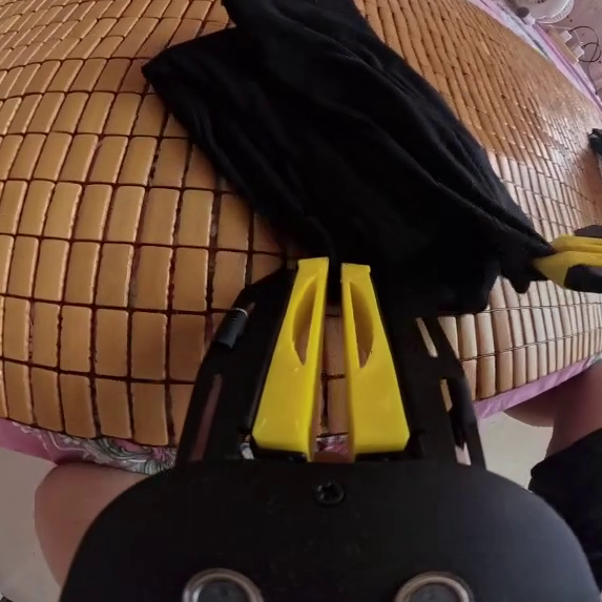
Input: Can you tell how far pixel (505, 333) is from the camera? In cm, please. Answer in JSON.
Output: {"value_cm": 25.8}
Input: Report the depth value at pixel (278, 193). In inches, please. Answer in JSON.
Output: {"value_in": 7.6}
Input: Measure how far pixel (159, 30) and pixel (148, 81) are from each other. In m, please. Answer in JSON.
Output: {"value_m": 0.082}
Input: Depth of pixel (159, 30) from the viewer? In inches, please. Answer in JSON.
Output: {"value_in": 7.9}
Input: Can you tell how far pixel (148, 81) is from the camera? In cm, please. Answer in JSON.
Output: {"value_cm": 19.3}
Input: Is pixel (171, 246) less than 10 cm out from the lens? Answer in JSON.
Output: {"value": false}
